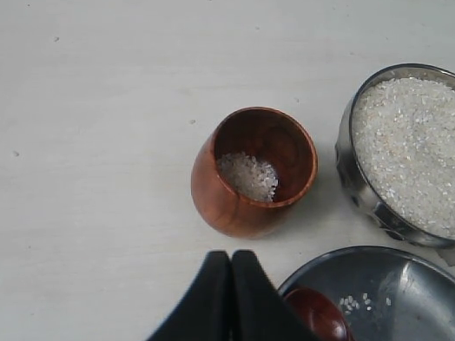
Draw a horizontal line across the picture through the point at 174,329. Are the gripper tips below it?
no
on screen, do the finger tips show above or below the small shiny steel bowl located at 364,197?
below
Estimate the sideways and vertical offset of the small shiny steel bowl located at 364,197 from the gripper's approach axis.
right by 9.0 cm, down by 4.5 cm
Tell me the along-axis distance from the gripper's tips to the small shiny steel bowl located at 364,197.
15.8 cm
